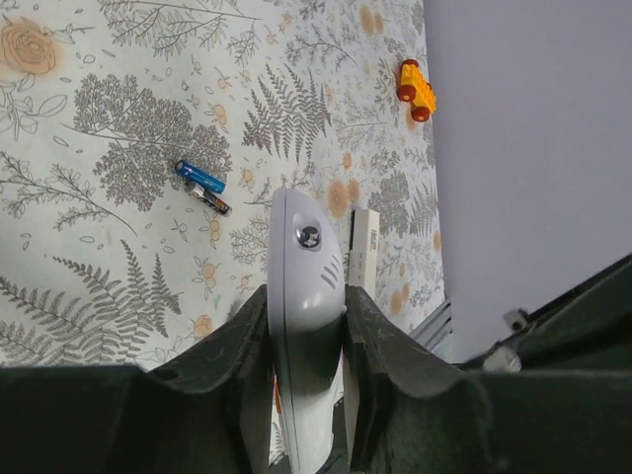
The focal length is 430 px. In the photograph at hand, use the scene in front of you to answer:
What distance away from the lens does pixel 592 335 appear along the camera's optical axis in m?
0.179

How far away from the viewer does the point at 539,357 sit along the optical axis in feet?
0.586

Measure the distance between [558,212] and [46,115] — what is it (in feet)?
2.472

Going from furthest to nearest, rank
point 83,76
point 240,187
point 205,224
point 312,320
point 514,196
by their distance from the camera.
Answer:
point 514,196, point 240,187, point 205,224, point 83,76, point 312,320

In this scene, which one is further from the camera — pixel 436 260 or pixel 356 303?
pixel 436 260

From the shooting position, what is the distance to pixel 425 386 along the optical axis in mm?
65

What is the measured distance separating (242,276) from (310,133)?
0.184 m

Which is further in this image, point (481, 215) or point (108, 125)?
point (481, 215)

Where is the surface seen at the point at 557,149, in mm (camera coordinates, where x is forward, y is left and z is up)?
(713, -411, 149)

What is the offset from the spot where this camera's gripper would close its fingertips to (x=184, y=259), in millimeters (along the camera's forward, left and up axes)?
(172, 99, 4)

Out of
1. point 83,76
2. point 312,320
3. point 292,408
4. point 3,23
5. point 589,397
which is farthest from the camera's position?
point 83,76

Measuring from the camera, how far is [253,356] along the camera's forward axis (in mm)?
90

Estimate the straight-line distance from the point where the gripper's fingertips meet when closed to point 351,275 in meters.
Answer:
0.375

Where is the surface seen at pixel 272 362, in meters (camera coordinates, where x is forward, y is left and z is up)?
(0.123, 0.013, -0.037)

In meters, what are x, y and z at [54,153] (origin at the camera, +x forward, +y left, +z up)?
(0.247, 0.152, 0.048)

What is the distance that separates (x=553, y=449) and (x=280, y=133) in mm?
412

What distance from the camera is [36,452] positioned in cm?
3.0

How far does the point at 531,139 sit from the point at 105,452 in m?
0.824

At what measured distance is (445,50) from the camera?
0.789 meters

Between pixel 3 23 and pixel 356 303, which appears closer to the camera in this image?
pixel 356 303

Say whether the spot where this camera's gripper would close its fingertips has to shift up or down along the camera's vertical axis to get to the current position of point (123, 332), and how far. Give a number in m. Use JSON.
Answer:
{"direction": "down", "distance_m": 0.043}

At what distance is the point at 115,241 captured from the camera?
0.276 metres

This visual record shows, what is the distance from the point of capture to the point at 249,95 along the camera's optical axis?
0.385 meters

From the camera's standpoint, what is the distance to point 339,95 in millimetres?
515

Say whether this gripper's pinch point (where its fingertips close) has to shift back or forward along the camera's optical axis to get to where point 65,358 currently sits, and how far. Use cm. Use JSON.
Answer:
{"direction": "forward", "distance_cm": 10.0}

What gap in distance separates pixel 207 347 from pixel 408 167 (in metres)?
0.644

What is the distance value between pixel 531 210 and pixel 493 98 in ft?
0.699
